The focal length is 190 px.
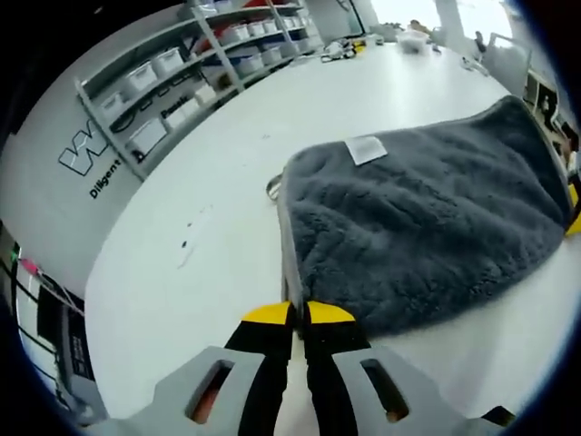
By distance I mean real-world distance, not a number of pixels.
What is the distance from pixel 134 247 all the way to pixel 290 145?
1.225 feet

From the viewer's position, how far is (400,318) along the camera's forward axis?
0.291 feet

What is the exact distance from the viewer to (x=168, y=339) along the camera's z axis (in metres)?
0.149

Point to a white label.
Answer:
[366,148]

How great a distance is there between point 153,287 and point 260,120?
39.6 cm

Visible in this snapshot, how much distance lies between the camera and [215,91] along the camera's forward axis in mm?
2147

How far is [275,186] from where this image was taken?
218 millimetres

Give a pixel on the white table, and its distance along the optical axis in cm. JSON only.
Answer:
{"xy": [182, 272], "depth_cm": 20.0}

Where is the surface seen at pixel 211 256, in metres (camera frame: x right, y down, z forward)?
(-0.092, 0.044, 0.198)

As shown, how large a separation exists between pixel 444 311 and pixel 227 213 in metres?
0.239

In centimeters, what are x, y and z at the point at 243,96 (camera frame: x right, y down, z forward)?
(-21.9, -52.9, 70.6)

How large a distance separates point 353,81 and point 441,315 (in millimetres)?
515

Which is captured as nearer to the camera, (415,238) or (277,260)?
(415,238)

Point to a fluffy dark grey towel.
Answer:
(427, 227)

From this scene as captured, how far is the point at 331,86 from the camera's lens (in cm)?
40.0

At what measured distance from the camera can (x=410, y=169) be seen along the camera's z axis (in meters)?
0.118

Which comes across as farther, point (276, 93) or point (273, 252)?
point (276, 93)

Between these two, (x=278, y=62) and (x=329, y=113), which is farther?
(x=278, y=62)

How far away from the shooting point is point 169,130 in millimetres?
1656

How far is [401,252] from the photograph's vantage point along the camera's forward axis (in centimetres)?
9.9
